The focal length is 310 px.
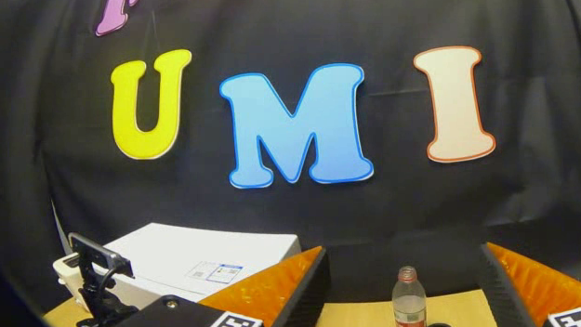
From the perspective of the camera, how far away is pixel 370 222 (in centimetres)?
66.2

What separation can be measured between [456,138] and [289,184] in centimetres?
40.3

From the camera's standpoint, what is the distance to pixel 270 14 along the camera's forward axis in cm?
66.1

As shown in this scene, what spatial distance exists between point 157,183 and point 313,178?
0.44 meters

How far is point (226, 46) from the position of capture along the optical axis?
0.69 metres

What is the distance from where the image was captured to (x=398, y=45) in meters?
0.60

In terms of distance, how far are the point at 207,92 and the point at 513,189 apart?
0.79 metres

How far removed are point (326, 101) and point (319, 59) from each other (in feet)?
0.37

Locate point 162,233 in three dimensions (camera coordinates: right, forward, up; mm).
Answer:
(-326, 662, -193)

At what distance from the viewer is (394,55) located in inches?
23.81

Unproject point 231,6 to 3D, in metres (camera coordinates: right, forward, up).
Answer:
(-0.191, 0.682, 0.444)

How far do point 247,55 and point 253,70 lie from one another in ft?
0.15

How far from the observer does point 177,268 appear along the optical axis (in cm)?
47.5

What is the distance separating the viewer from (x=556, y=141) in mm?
468

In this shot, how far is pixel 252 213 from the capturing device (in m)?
0.73

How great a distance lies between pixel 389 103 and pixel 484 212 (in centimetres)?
37.2

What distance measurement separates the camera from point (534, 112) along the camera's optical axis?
49.7cm

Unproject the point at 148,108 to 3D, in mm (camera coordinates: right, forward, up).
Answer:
(-413, 757, 149)
